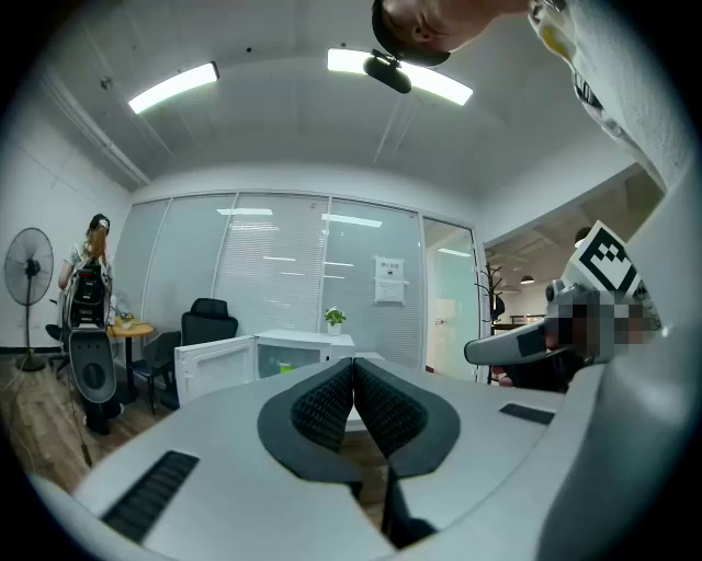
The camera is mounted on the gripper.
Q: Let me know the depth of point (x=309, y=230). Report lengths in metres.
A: 1.78 meters
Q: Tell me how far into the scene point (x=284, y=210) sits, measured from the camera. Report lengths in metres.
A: 1.80 meters
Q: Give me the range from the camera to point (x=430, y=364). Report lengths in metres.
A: 1.67 meters
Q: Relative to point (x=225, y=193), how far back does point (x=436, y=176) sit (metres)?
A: 0.43 meters
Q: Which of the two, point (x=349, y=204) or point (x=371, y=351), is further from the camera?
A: point (x=349, y=204)
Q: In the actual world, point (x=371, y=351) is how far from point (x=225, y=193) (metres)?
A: 2.66 meters
